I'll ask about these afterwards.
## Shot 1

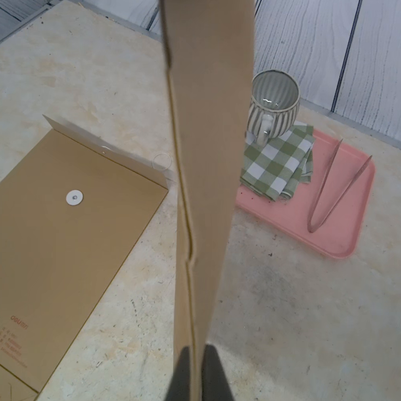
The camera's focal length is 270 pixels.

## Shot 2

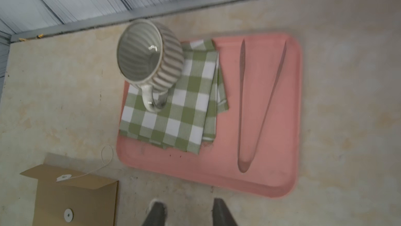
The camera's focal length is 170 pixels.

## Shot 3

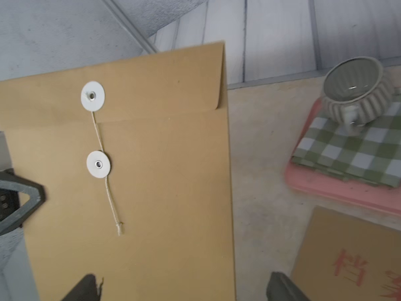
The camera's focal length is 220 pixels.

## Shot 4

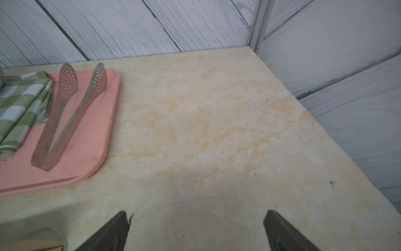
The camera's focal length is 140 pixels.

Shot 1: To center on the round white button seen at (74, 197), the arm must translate left.
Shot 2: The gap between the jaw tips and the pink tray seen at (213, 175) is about nineteen centimetres.
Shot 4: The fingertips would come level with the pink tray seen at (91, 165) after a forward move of seven centimetres.
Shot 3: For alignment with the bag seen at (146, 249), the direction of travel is left.
